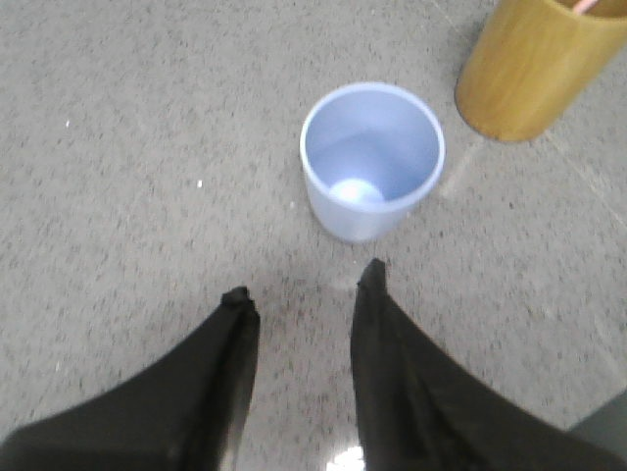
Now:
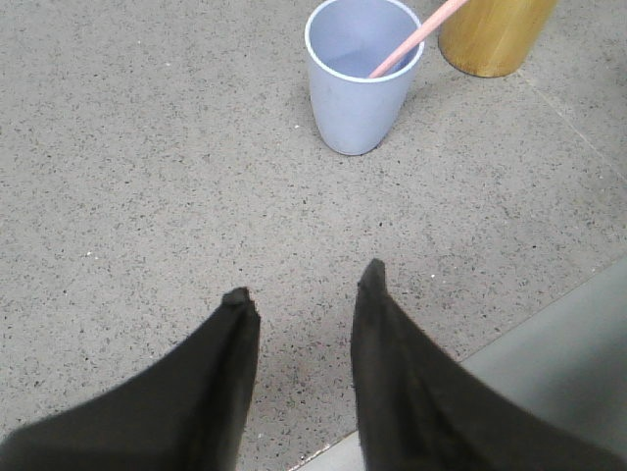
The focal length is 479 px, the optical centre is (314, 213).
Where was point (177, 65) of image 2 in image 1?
[154, 127]
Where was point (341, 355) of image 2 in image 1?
out of view
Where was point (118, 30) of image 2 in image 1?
[84, 82]
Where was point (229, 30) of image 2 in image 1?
[214, 82]
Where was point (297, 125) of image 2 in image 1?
[292, 202]
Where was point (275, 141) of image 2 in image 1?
[268, 226]
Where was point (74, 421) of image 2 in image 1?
on the gripper
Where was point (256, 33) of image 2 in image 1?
[244, 85]
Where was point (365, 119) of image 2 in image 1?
[373, 228]
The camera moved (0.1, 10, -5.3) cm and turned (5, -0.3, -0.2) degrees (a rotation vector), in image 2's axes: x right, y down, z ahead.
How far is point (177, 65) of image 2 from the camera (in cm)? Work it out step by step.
Match in image 1: (154, 127)
Lens distortion: small
Without the rotation = (154, 127) rotated by (-5, 0.3, 0.2) degrees = (159, 169)
Shift in y = 169 - 65 = 104 px
Pixels from centre = 169 - 213 = -44 px
Depth = (focal length * move down - pixels from centre * move ahead) / shift = (479 * 10 - (-44) * (-5.3)) / 104 = (4790 - 233.2) / 104 = 4556.8 / 104 = 43.8 cm
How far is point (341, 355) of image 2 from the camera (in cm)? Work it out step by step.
Match in image 1: out of view, so can't triangulate
Depth by eye ≈ 32.7 cm
